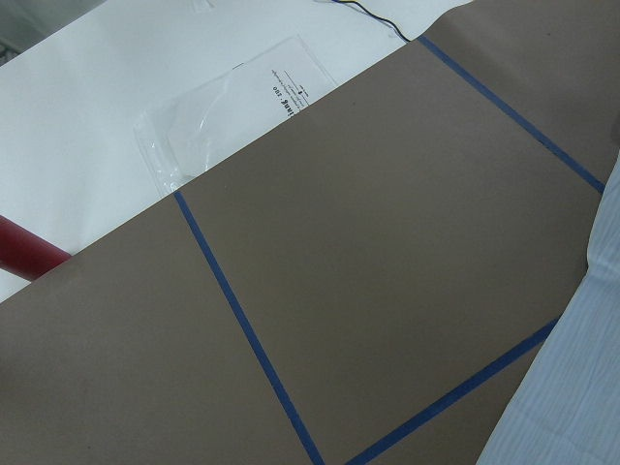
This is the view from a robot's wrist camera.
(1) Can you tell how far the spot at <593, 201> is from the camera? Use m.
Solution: Around 0.477 meters.
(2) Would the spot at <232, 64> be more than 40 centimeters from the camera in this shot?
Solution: Yes.
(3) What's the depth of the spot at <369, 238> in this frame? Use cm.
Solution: Around 51.7 centimeters.
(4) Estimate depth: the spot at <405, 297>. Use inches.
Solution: Around 18.8 inches.
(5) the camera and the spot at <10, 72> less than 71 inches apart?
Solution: Yes.
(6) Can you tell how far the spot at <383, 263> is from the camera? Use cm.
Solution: Around 50.1 centimeters.
